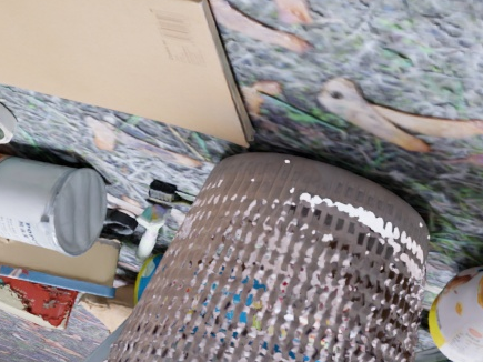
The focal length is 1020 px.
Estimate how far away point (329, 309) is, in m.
0.75
